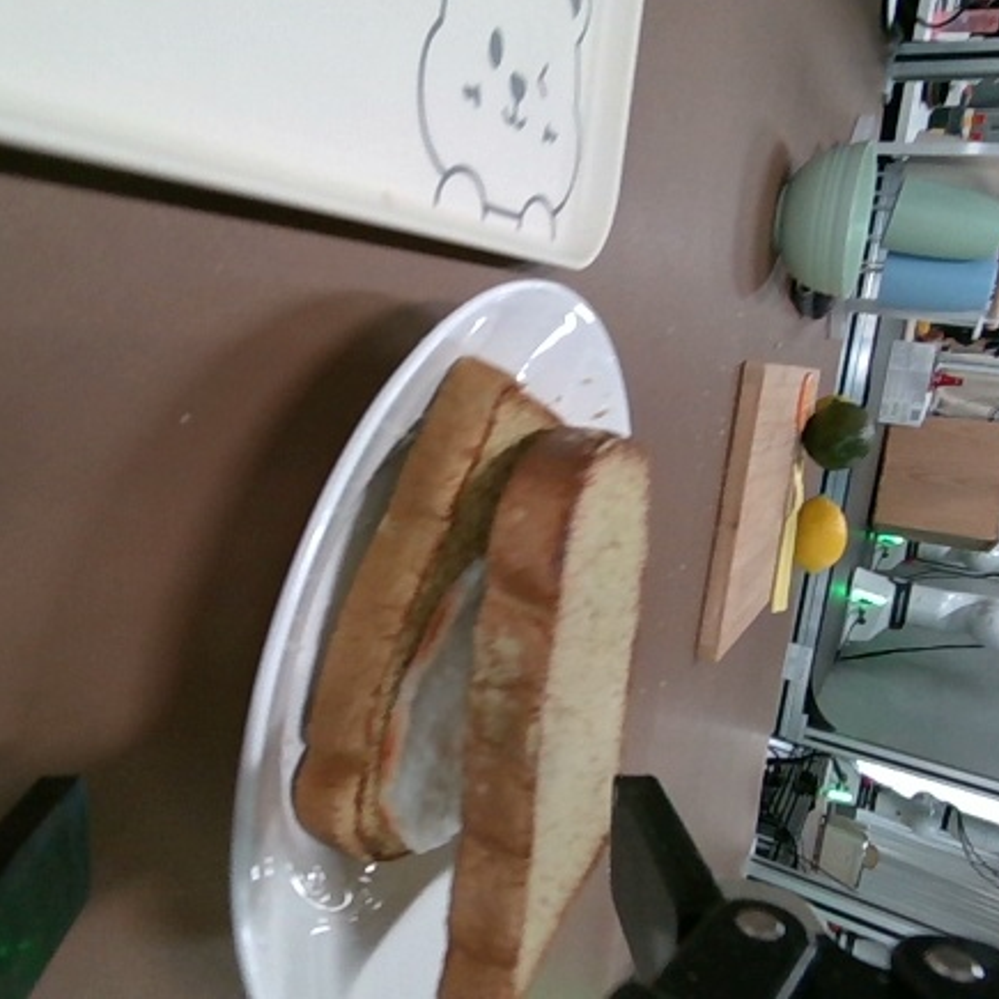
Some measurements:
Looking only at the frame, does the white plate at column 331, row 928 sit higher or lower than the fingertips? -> Lower
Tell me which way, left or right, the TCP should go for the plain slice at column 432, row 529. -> right
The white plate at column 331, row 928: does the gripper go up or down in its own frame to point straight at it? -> down
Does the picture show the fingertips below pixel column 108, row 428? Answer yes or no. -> Yes
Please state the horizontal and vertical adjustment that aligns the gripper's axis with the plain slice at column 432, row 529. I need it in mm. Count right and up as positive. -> [16, 41]
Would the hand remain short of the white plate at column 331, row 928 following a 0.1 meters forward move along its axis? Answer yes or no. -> No
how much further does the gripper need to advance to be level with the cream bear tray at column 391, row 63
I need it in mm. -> 70
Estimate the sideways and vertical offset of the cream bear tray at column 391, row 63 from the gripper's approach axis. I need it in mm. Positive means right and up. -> [6, 155]
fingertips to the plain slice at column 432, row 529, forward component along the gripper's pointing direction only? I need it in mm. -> 52
